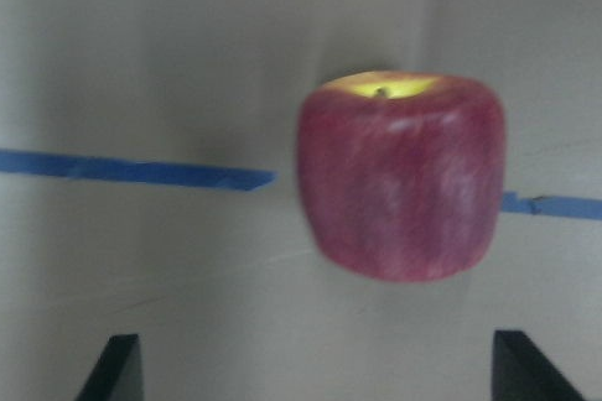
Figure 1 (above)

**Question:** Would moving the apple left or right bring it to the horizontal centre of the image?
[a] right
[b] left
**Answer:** b

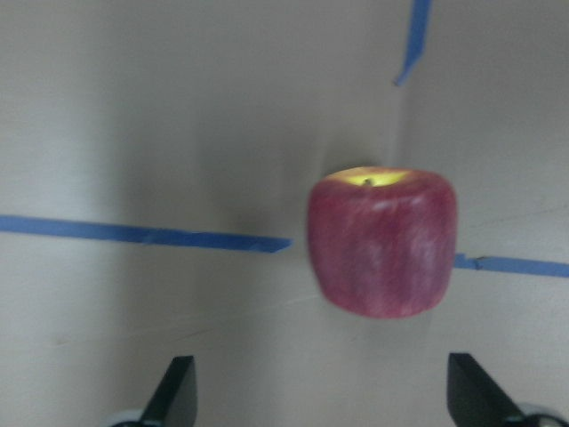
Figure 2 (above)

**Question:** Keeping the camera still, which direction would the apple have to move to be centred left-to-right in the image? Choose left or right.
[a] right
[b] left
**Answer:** b

